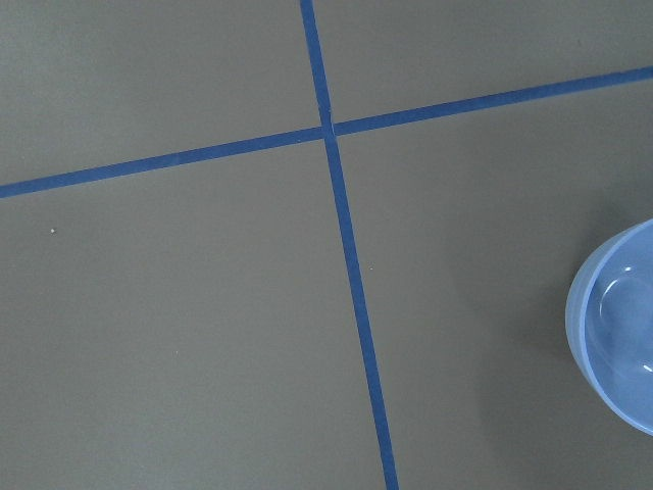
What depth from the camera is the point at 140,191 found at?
0.370 meters

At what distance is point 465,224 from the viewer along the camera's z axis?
14.44 inches

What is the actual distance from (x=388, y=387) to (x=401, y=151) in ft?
0.602

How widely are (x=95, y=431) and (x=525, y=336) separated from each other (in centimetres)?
34.7

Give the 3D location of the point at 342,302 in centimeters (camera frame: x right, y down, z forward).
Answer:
(1.2, 4.3, 36.9)

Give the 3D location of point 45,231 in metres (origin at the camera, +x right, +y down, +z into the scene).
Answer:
(-0.221, -0.013, 0.372)

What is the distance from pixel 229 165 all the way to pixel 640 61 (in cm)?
32.5

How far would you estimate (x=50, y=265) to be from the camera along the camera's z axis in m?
0.372

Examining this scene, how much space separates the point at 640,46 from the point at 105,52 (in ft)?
1.349

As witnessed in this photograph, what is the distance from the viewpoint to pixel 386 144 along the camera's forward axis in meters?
0.366

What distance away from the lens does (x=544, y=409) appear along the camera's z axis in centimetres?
36.9

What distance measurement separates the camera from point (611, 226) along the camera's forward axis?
365 mm

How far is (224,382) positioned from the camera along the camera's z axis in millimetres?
373

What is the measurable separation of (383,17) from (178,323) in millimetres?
284

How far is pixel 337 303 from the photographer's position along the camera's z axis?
1.213ft

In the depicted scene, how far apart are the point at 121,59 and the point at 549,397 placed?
42.3 centimetres

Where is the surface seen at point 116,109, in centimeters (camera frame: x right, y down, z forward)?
(-16.3, -10.7, 36.8)

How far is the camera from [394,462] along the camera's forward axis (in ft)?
1.221
